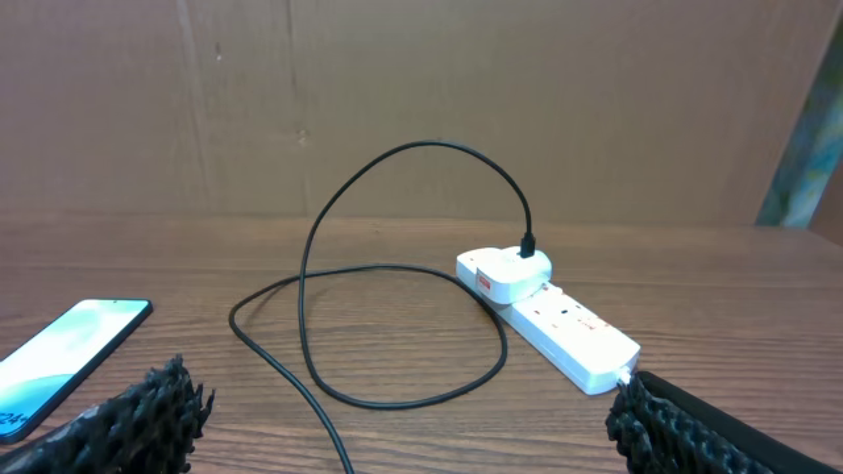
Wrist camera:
Question: How far do I need to slide sideways to line up with the phone? Answer in millimetres.
Answer: left: 300

